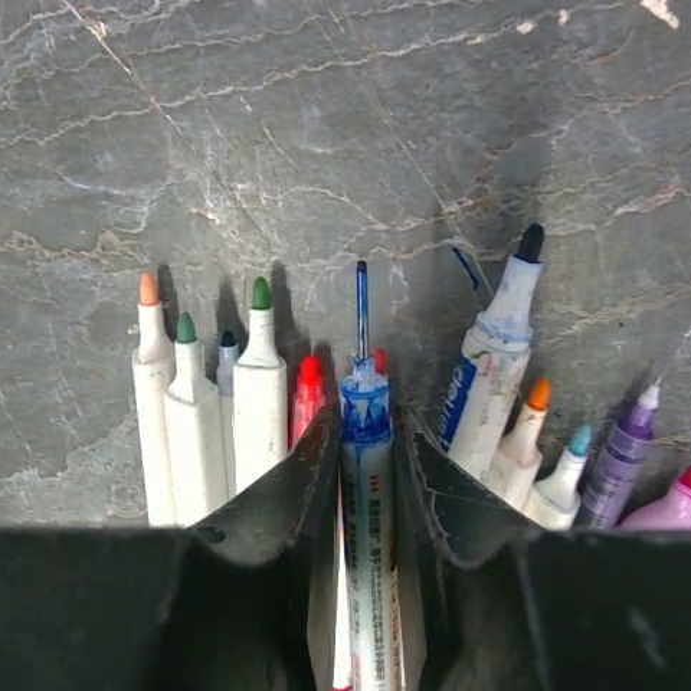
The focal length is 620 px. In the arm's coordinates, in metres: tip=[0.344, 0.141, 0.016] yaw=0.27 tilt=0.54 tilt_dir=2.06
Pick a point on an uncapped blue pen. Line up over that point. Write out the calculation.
Uncapped blue pen: pixel (366, 504)
Spot straight below the gripper: (373, 402)
Error right in the picture: about 0.004 m
Error up in the picture: about -0.001 m
Picture right, in the arm's axes = (cos(yaw), sin(yaw)) = (cos(0.27), sin(0.27)) = (0.964, 0.267)
Picture up, in the arm's axes = (-sin(yaw), cos(yaw)) = (-0.267, 0.964)
Move = error right * picture right + error up * picture up = 0.004 * (0.964, 0.267) + (-0.001) * (-0.267, 0.964) = (0.004, 0.000) m
New position = tip + move = (0.344, 0.141) + (0.004, 0.000) = (0.348, 0.141) m
Length of the move = sqrt(0.004^2 + 0.000^2) = 0.004 m
Already lined up (within 0.02 m)? 0.004 < 0.02, so yes
